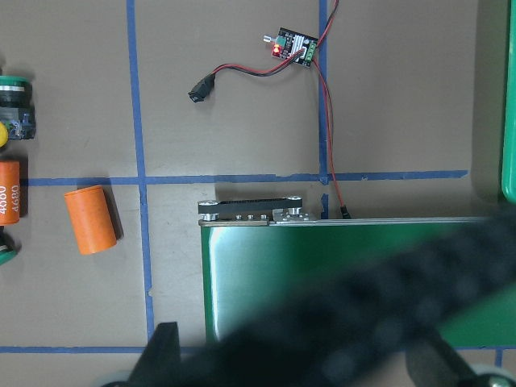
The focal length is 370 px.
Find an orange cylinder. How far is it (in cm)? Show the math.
Location: (90, 218)
Endpoints: (82, 189), (99, 250)
Size in the image = √((99 - 82)² + (250 - 189)²) = 63 px
True size ≈ 8.0 cm
Depth = focal length × true size / size in the image = 370 × 8.0 / 63 = 47.0 cm
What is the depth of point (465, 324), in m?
0.439
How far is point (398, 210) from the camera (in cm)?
49.2
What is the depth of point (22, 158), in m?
0.498
